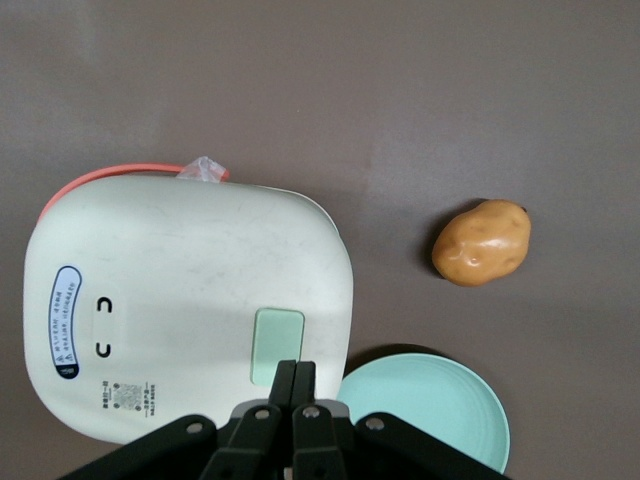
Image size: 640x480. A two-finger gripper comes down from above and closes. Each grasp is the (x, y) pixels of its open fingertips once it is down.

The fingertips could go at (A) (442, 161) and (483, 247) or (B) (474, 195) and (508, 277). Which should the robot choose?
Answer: B

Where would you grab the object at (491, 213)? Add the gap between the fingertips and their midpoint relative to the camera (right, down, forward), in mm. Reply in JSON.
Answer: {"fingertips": [[460, 201], [495, 283]], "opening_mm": 85, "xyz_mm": [142, 2, 355]}

